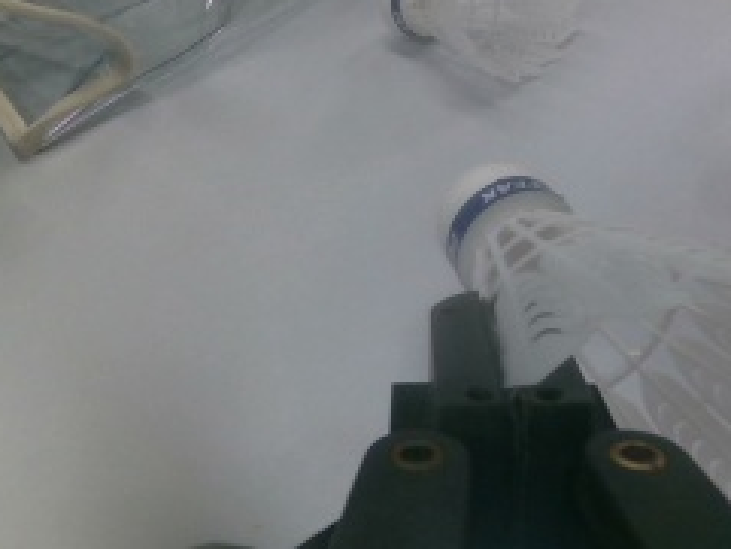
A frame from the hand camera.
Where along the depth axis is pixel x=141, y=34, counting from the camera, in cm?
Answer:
37.7 centimeters.
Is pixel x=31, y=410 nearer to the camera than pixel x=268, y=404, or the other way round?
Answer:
Pixel x=268, y=404.
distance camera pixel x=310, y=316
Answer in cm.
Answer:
20.0 centimeters.
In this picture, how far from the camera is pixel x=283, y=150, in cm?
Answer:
26.5 centimeters.
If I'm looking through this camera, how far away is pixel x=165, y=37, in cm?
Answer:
36.5 centimeters.
